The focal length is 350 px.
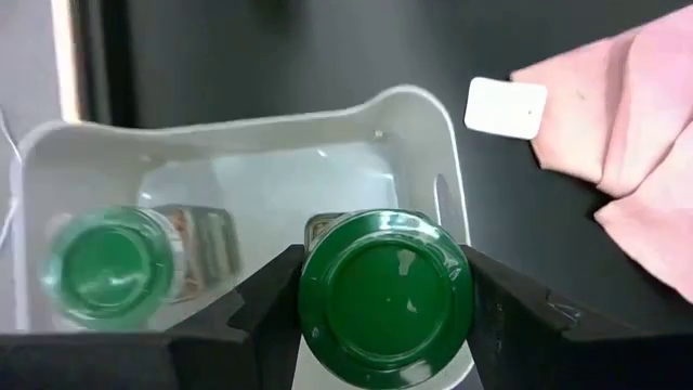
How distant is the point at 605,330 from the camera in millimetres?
57

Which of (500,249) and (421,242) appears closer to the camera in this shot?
(421,242)

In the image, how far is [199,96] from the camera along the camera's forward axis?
0.780 ft

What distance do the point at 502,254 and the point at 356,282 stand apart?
187 millimetres

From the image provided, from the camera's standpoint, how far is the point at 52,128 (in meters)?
0.154

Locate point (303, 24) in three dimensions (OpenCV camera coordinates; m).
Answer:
(-0.032, -0.121, 0.243)

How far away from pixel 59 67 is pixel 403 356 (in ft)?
0.932

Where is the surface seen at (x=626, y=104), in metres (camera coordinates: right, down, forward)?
(0.185, -0.063, 0.232)

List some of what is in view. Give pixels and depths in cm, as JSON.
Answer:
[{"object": "green-lidded spice jar", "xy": [387, 295], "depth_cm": 8.2}]

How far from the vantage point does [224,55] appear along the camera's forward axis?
0.240m

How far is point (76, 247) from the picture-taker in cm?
12.1

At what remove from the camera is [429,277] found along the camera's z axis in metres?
0.082

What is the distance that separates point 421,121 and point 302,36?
0.122m

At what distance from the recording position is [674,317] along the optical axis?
0.780 ft

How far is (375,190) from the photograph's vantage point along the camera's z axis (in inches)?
9.27

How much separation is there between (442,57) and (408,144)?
3.21 inches
